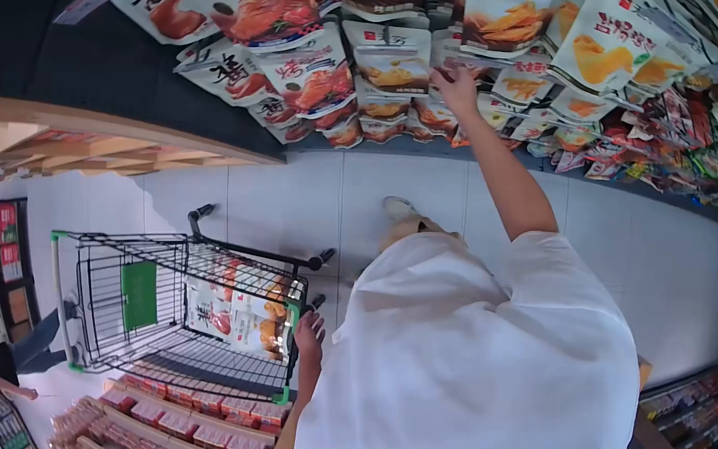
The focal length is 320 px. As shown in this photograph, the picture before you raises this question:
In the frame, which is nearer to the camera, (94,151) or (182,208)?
(94,151)

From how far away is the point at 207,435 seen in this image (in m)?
1.09

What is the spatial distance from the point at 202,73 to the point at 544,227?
2.372 feet

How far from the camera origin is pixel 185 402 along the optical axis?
1.32 m

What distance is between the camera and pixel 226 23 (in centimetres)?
38.3

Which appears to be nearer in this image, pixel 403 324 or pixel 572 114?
pixel 403 324

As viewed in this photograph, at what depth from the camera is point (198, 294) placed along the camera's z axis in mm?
1115

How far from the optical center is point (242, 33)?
40.6 centimetres

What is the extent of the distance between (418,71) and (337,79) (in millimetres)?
177

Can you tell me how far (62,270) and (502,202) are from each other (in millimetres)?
2275

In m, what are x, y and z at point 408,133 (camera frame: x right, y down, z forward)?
(0.211, -0.385, 1.292)

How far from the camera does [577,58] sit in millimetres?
360

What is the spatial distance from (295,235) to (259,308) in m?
0.55

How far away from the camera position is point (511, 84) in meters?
0.64

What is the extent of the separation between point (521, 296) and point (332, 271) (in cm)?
130.0

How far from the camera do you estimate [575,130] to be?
0.86 m

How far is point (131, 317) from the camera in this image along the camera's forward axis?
34.44 inches

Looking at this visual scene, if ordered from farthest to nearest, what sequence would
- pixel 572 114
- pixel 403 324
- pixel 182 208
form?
pixel 182 208, pixel 572 114, pixel 403 324

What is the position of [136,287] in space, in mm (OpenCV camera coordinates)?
(-774, 205, 887)

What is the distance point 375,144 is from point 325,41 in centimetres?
80.6

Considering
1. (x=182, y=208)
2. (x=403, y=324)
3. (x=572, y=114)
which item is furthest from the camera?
(x=182, y=208)

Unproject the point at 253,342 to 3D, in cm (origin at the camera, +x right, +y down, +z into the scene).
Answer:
(-37.2, 41.6, 102.1)
